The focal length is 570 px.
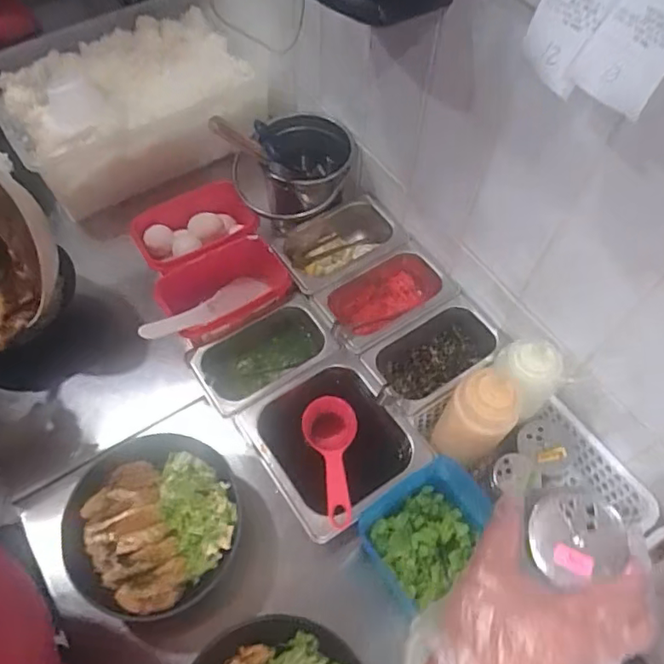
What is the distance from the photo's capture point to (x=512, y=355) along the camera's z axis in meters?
0.593

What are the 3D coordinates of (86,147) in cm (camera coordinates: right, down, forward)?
(-35.6, -26.7, 82.3)

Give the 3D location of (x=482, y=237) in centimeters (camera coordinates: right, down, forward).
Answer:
(17.3, -10.8, 66.8)

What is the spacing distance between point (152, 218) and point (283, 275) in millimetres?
200

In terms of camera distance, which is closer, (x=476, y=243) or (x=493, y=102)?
(x=493, y=102)

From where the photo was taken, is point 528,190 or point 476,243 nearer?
point 528,190

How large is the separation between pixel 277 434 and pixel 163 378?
17.4cm

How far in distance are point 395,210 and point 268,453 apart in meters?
0.380

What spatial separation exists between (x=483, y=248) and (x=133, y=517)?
486 mm

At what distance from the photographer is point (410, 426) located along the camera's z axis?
0.643 meters

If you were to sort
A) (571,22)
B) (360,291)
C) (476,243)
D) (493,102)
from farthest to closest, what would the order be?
(360,291) → (476,243) → (493,102) → (571,22)

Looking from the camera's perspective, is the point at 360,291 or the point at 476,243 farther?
the point at 360,291

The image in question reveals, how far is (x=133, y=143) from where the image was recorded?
31.50 inches

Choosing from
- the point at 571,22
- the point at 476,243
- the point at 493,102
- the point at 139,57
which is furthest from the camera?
the point at 139,57

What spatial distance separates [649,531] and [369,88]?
0.577 m

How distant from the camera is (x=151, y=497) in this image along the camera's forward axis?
59.9 cm

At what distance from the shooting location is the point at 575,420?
674 millimetres

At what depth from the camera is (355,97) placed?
0.716 meters

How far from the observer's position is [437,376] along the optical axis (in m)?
0.747

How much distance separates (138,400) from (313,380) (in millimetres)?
237

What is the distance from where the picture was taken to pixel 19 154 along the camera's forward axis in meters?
0.769

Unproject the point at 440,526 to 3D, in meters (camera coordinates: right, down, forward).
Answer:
(0.117, 0.210, 0.619)

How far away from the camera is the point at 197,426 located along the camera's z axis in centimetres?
73.0
